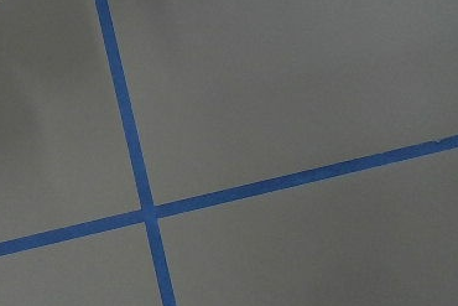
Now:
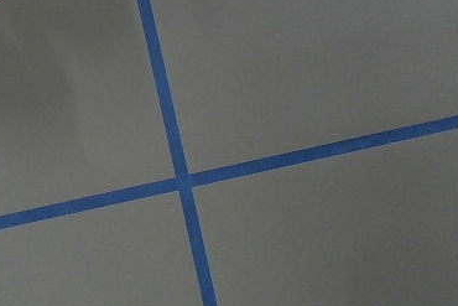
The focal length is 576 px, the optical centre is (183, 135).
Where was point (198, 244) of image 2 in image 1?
[164, 275]
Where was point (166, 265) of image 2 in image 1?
[132, 297]
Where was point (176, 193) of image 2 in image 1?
[142, 225]
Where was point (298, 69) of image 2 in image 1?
[261, 102]
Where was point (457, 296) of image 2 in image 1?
out of view
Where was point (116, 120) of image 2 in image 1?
[82, 153]
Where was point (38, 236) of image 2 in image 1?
[4, 269]
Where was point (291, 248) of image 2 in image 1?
[255, 277]
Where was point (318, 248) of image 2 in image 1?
[282, 277]
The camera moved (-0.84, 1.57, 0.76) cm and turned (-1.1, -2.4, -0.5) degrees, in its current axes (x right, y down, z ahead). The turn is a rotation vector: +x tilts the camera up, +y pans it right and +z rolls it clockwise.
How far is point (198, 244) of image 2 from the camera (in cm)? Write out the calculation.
Match in image 1: (164, 275)
Lens distortion: small
Corrected for the turn = (164, 275) rotated by (1.1, 2.4, 0.5) degrees = (187, 263)
Shift in y = 263 - 244 = 19 px
Pixels from centre = 263 - 135 = 128 px
Depth = (focal length × move down - pixels from centre × move ahead) / shift = (576 × 1.57 - 128 × 0.76) / 19 = (904.32 - 97.28) / 19 = 807.04 / 19 = 42.5 cm
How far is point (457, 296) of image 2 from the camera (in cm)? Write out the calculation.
Match in image 1: out of view, so can't triangulate
Depth ≈ 42.3 cm
